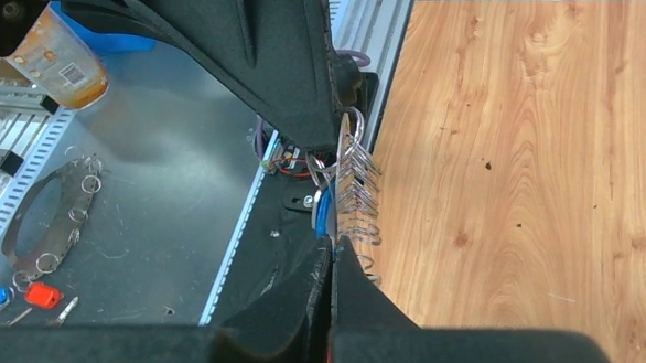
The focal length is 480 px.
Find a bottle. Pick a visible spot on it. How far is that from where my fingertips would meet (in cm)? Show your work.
Where the fingertips would meet: at (333, 245), depth ≈ 14.9 cm
Bottle: at (53, 57), depth ≈ 62.6 cm
Forward = object depth − fingertip depth = 62.6 − 14.9 = 47.7 cm
Right of the fingertips ≈ -39.2 cm
Down from the fingertips ≈ -18.5 cm
Total distance = √(forward² + right² + down²) = √(47.7² + (-39.2)² + (-18.5)²) = 64.5 cm
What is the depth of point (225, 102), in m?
0.644
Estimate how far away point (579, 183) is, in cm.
47.5
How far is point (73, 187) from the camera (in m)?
0.619
